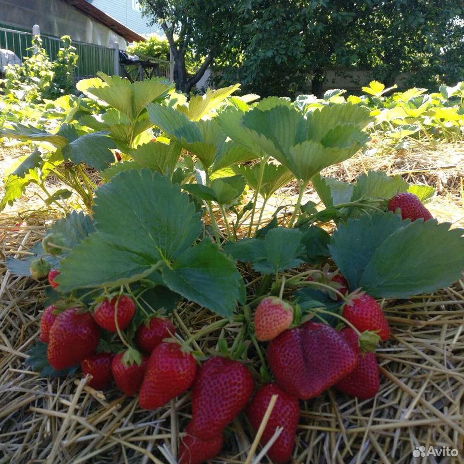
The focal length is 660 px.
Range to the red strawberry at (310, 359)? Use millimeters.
381

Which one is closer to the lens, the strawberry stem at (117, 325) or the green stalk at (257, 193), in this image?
strawberry stem

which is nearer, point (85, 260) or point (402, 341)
point (85, 260)

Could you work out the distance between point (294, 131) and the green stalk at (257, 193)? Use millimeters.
77

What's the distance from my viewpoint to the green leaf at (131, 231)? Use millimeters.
409

